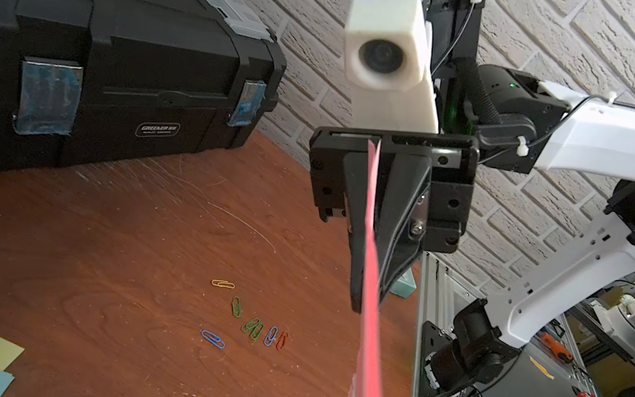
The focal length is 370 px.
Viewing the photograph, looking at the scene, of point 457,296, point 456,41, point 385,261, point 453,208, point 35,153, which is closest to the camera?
point 385,261

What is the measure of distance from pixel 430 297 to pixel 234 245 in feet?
1.270

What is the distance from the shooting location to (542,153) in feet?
1.003

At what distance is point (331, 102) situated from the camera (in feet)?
2.377

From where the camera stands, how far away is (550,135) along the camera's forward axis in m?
0.297

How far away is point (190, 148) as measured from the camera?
0.577 m

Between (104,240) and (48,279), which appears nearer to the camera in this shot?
(48,279)

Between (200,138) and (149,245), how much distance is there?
18.3 centimetres

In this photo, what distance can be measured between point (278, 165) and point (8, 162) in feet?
1.222

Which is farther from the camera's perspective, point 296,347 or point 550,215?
point 550,215

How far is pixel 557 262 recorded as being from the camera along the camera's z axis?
16.23 inches

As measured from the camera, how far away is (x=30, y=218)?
0.399 metres

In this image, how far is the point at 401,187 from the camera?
0.194 m

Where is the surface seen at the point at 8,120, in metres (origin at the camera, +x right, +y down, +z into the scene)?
(-0.267, -0.062, 0.368)

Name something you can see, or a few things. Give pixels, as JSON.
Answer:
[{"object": "small coloured wire paperclips", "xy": [252, 327]}]

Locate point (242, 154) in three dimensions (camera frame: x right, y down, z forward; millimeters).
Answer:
(-124, -68, 662)

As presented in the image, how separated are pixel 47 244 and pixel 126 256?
0.066m

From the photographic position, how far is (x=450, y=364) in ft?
1.631
